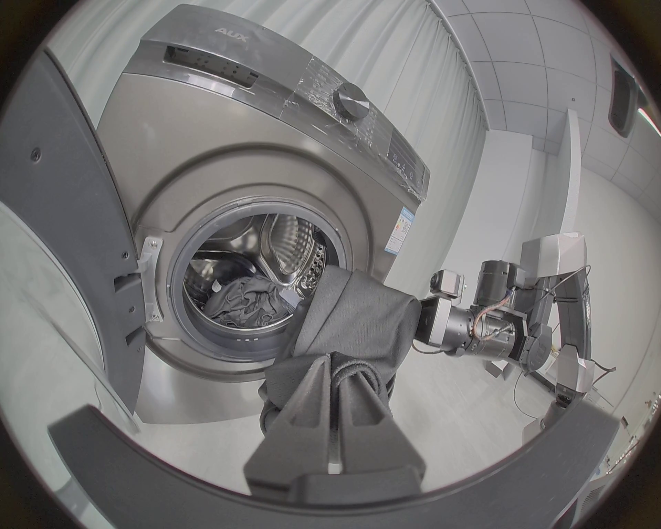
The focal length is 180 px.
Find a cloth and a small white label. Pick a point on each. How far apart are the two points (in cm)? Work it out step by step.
Cloth: at (249, 302), depth ~ 41.2 cm
Small white label: at (405, 221), depth ~ 40.4 cm
Difference in the image plane ~ 42.6 cm
Depth difference = 41.2 - 40.4 = 0.8 cm
Distance = sqrt(difference in the image plane**2 + depth difference**2) = sqrt(42.6**2 + 0.8**2) = 42.6 cm
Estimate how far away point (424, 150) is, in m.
1.063
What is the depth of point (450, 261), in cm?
212.1
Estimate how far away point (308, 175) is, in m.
0.241
